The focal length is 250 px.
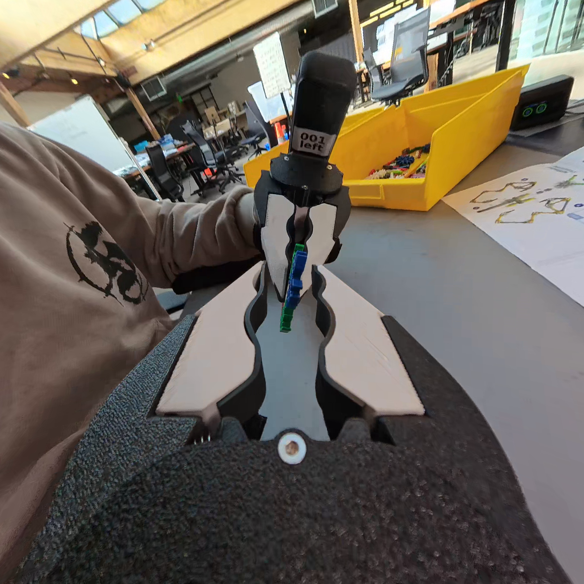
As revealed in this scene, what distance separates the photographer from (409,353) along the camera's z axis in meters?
0.08

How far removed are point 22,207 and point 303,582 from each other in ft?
1.18

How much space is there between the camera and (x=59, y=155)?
0.31 metres

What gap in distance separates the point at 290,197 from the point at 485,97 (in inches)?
12.44

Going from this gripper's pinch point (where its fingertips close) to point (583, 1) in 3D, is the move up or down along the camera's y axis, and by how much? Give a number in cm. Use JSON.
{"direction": "up", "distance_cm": 384.0}

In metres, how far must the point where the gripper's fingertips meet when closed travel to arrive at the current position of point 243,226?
0.23

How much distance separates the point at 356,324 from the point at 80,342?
0.895ft

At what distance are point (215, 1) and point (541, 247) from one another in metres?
7.68

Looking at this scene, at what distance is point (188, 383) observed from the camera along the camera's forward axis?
0.228ft

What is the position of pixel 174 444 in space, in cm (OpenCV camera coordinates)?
(-2.7, 3.5, 5.6)

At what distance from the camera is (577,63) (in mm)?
2978

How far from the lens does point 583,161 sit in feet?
1.00

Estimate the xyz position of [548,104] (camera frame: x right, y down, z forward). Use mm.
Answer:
(437, -319, 417)

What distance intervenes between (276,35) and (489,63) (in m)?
4.31

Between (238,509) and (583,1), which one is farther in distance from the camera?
(583,1)

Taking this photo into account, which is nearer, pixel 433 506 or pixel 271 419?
pixel 433 506

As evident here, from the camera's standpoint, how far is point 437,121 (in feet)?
1.63

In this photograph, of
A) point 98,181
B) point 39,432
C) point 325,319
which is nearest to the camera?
point 325,319

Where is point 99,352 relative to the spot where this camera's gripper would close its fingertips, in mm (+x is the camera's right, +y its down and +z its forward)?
(-194, 76, 95)

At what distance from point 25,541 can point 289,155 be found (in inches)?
15.20

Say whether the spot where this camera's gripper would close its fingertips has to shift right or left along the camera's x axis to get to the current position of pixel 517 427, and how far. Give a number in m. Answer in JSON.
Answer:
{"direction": "right", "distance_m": 0.132}

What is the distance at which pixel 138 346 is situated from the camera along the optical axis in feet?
0.96

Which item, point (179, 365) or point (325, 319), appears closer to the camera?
point (179, 365)

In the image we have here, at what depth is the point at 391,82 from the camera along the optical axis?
3.29 metres

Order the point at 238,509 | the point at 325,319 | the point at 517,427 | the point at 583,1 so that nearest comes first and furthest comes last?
the point at 238,509, the point at 325,319, the point at 517,427, the point at 583,1

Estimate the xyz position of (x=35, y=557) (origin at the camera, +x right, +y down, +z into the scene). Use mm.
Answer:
(-43, 44, 41)

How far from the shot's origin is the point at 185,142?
4.37m
